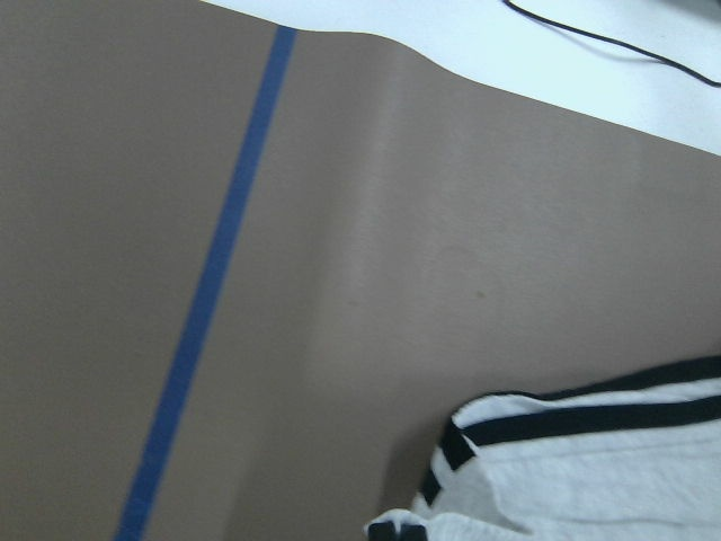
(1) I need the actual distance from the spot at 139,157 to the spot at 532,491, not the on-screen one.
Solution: Around 22.3 centimeters.
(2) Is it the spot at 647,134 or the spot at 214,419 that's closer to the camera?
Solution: The spot at 214,419.
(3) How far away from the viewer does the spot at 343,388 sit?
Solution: Around 22.5 centimeters.
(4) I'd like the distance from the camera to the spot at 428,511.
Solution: Around 20.6 centimeters.
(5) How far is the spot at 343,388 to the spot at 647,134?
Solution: Around 23.2 centimeters.
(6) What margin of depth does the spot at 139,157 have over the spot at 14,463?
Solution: Around 4.0 centimeters.
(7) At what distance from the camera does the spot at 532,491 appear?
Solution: Around 22.3 centimeters.
